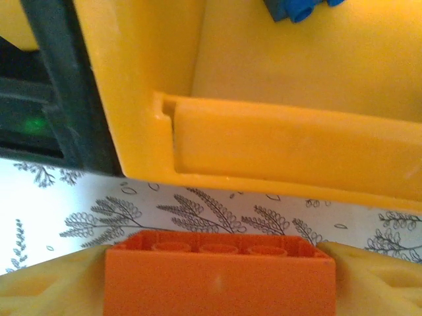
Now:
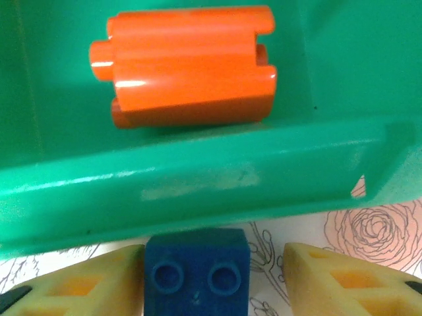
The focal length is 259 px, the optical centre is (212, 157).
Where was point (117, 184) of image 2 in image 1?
moved
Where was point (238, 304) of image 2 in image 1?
moved
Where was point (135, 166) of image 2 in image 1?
moved
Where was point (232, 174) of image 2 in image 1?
moved
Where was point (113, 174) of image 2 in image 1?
moved
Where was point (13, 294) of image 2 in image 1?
on the gripper
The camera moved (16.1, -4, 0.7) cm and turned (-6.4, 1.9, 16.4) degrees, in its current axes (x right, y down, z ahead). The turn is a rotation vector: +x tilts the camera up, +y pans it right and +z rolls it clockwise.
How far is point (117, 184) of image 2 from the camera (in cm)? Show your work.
Same point in image 1: it moved, so can't triangulate
Depth ≈ 5.0 cm
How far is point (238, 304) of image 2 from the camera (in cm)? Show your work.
Same point in image 1: it moved, so can't triangulate
Depth ≈ 7.2 cm
